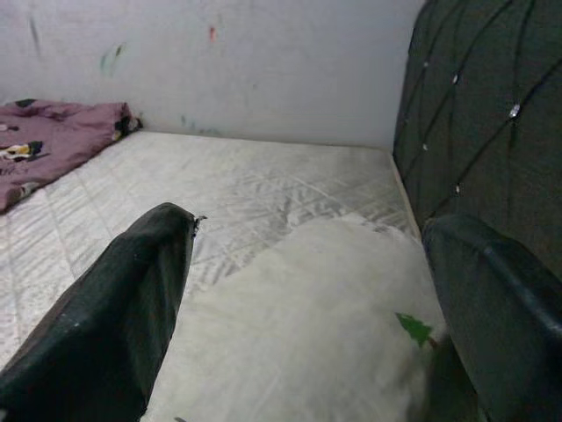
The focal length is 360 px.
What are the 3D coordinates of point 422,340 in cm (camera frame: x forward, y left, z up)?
(39.8, -15.7, -14.8)

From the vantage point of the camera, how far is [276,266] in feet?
1.64

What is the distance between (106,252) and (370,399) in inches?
13.17

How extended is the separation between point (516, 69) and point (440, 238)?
1.669ft

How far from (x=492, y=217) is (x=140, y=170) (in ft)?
3.14

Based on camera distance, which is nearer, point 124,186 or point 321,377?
point 321,377

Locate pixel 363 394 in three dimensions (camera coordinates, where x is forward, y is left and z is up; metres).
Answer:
(0.336, -0.077, -0.175)

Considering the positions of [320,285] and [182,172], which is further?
[182,172]

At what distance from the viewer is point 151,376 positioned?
76 millimetres

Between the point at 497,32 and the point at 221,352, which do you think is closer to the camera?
the point at 221,352

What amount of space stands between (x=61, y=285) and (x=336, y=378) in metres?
0.57

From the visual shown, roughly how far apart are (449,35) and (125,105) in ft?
3.73

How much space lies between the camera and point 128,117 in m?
1.40

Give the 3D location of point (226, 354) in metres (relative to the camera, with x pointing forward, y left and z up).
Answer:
(0.365, 0.057, -0.150)

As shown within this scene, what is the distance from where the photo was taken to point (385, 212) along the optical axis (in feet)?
3.05

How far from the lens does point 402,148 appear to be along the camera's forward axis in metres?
1.11

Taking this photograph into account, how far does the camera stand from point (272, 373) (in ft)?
1.12

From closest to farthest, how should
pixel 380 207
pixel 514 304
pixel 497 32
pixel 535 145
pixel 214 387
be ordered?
pixel 514 304 < pixel 214 387 < pixel 535 145 < pixel 497 32 < pixel 380 207

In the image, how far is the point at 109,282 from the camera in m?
0.06

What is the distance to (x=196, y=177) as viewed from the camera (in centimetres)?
108.3

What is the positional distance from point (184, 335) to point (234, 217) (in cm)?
50.1

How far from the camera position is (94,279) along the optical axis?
6.3 centimetres

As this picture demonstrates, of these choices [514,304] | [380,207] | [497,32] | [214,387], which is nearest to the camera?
[514,304]
